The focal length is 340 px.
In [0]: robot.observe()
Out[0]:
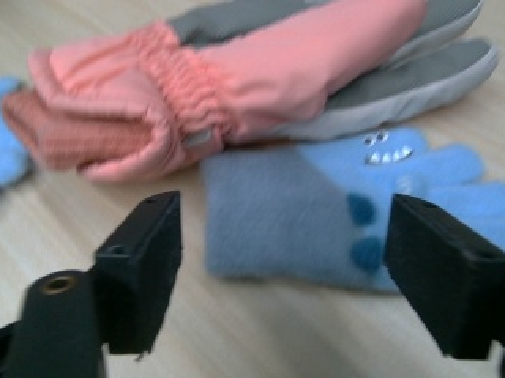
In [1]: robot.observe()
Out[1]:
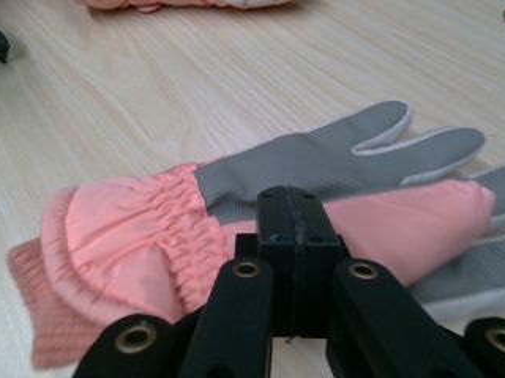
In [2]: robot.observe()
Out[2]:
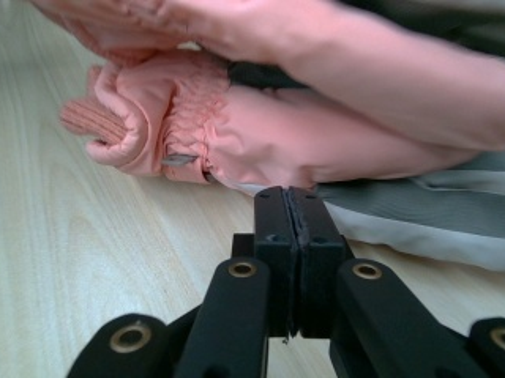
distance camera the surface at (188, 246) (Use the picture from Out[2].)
Roughly 15.2 cm.
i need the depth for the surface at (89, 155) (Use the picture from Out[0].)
It's about 12.3 cm away.
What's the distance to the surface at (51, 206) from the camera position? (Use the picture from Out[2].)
The surface at (51, 206) sits about 17.7 cm away.
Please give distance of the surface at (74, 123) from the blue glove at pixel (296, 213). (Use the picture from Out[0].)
They're about 8.8 cm apart.
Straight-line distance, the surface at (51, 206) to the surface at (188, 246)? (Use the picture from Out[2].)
roughly 8.2 cm
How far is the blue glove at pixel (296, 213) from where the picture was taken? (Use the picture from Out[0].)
13.5 cm, roughly.
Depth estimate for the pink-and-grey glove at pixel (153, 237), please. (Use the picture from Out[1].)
12.8 cm, roughly.
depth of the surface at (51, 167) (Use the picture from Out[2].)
19.3 cm or so.
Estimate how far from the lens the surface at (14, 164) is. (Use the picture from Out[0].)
Maybe 15.9 cm.
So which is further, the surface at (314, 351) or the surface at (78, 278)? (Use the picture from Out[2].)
The more distant is the surface at (78, 278).
